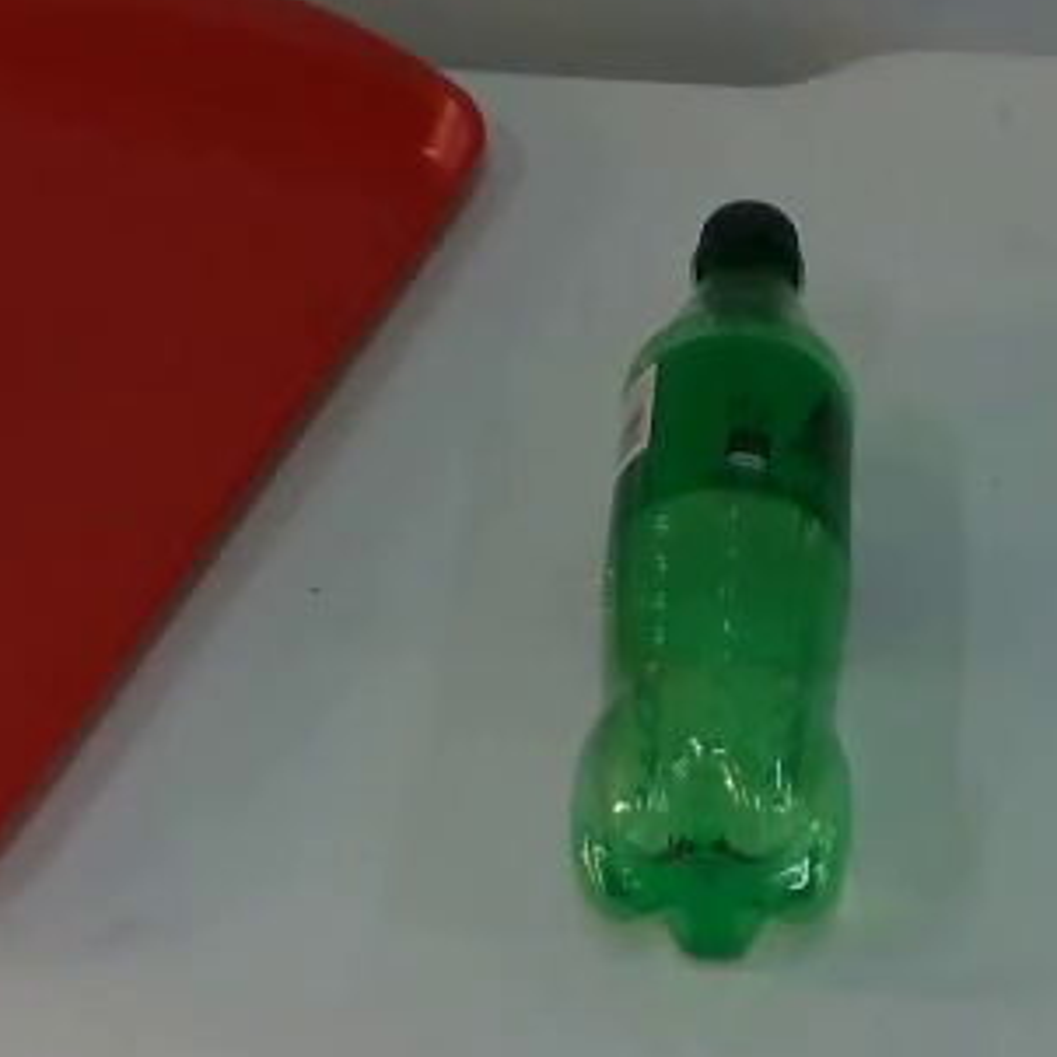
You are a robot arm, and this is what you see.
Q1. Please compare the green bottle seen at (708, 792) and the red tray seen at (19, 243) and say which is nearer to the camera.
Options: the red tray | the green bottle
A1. the green bottle

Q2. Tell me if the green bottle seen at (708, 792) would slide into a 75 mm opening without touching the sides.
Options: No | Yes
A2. Yes

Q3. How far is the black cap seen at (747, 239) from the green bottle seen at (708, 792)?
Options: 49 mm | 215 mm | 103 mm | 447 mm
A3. 215 mm

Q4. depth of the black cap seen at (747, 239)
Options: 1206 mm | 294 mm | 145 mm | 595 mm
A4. 595 mm

